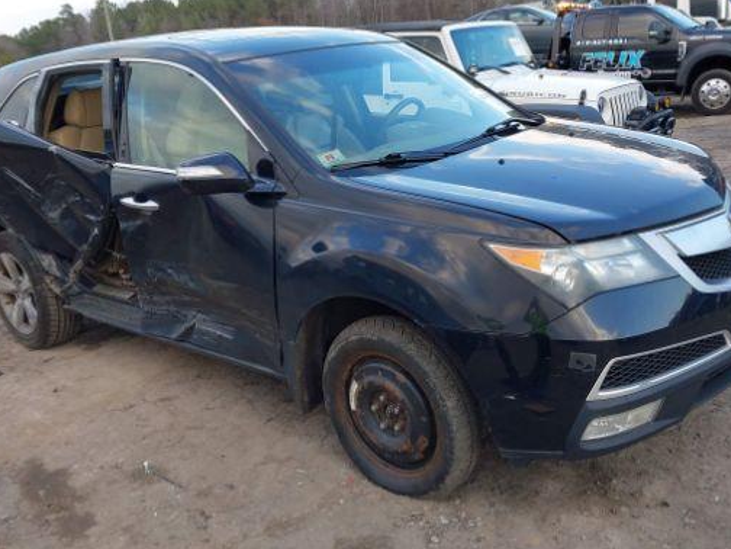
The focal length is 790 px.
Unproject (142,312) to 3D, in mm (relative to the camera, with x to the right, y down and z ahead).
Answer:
(-1165, 200, 4170)

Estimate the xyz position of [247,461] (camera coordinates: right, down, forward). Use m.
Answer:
(-0.54, 0.85, 3.65)

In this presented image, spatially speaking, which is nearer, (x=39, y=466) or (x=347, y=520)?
(x=347, y=520)

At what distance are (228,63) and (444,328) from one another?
1.71 meters

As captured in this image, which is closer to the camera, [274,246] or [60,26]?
[274,246]

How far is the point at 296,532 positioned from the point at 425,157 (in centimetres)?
162

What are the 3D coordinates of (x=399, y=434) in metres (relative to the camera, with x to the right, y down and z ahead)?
(0.14, 0.64, 3.20)

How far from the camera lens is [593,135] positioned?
3840 mm

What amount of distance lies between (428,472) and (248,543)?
74 cm

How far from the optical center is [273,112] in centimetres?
344

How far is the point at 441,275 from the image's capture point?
109 inches

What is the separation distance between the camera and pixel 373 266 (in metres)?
2.92

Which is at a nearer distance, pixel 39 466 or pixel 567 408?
pixel 567 408

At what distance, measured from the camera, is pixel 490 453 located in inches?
137

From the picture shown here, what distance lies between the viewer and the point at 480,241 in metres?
2.71

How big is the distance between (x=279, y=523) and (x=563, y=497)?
1.13 m

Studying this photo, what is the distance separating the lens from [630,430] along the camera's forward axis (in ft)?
9.13

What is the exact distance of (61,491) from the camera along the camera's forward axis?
3562 millimetres

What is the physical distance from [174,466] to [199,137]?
152 centimetres

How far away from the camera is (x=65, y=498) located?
3.50 meters

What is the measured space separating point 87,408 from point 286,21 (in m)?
54.7

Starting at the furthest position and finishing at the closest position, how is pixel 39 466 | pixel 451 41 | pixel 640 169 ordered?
pixel 451 41 → pixel 39 466 → pixel 640 169

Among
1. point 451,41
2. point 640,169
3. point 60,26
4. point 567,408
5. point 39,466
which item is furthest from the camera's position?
point 60,26
